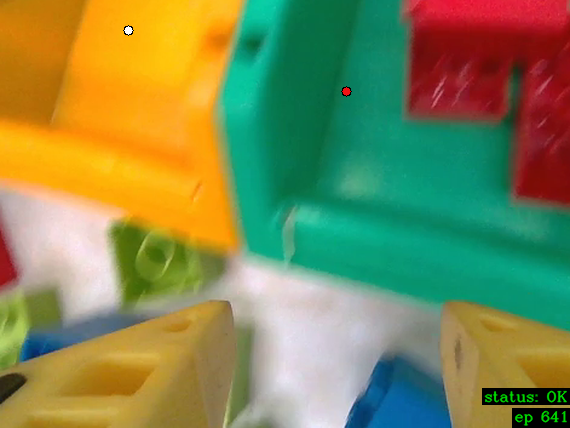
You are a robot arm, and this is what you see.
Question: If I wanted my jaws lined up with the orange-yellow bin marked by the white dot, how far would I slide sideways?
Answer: Roughly 0.09 meters left for the orange-yellow bin marked by the white dot.

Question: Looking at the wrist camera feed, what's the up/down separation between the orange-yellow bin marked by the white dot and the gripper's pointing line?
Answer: Offset is 0.03 meters up.

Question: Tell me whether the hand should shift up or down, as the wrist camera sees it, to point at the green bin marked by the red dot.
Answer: Direction: up.

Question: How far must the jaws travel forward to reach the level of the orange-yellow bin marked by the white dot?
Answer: 0.14 meters.

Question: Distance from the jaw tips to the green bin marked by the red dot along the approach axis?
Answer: Around 0.10 meters to go.

